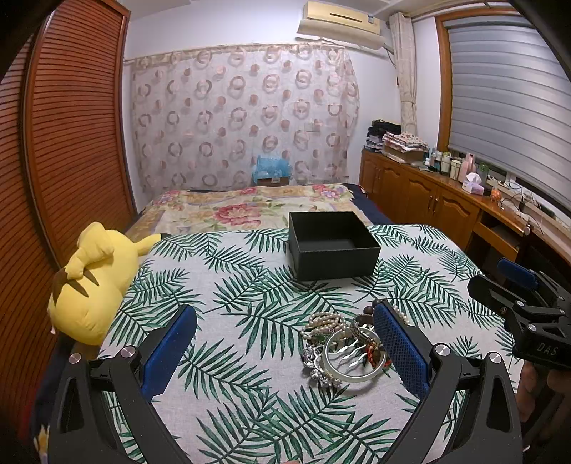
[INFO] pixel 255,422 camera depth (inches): 6
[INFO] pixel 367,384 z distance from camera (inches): 7
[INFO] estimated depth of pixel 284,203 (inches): 52
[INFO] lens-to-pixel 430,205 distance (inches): 52
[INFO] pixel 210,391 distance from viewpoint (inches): 7
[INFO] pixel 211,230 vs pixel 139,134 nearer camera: pixel 211,230
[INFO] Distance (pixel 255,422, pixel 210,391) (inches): 2
